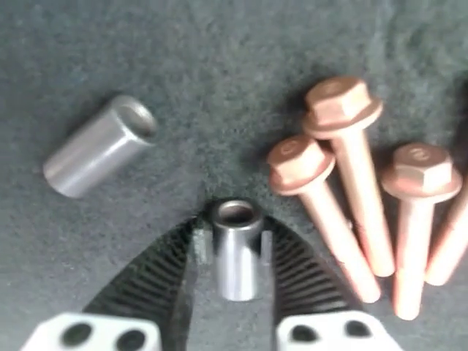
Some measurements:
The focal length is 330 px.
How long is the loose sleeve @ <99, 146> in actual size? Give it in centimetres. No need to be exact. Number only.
5
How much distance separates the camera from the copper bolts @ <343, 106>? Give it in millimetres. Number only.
106
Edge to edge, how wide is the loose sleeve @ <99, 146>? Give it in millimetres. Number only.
19
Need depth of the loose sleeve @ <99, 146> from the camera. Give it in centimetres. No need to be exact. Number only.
12
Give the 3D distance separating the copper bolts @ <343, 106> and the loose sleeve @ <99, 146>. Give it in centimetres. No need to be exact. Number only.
8
